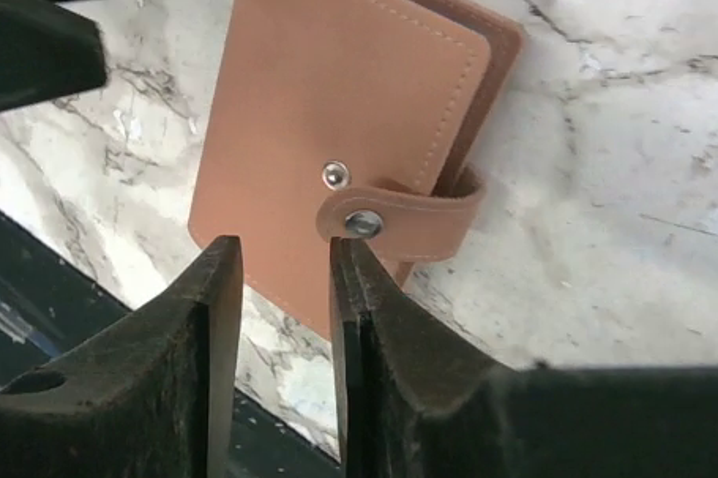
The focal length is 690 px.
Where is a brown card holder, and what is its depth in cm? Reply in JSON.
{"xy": [366, 59], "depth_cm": 17.4}
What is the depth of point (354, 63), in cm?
17.6
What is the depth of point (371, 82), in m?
0.175
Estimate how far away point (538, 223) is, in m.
0.187
